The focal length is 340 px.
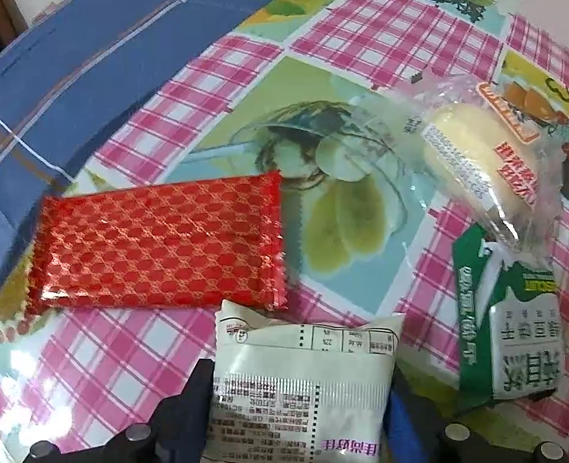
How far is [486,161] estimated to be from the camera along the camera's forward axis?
10.7cm

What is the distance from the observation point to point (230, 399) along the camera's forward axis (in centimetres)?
9.2

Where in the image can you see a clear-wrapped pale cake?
(478, 154)

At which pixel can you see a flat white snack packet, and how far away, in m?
(304, 393), 0.092 m

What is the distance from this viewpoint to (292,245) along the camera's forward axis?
14.0 cm

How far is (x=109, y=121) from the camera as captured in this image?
176 millimetres

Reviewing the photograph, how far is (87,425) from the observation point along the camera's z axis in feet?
0.35

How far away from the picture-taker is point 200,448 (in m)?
0.08

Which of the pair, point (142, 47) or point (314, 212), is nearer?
point (314, 212)

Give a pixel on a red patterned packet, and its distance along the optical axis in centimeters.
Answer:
(157, 249), 13.0 centimeters

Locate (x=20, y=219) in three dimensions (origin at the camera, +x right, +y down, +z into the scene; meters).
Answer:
(-0.147, -0.013, 0.149)

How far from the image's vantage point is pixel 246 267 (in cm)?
12.8

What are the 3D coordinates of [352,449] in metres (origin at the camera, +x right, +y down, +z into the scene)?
(0.020, 0.065, 0.086)

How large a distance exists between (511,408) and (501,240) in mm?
74

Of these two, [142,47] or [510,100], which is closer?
[510,100]

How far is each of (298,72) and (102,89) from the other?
0.13m

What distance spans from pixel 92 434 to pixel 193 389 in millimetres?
67

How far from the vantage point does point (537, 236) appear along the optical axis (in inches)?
4.24

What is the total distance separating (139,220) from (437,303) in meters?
0.13

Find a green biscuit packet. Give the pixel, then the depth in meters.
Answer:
(506, 326), 0.099 meters

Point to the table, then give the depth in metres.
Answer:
(141, 371), 0.118 metres

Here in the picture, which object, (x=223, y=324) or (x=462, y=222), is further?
(x=462, y=222)
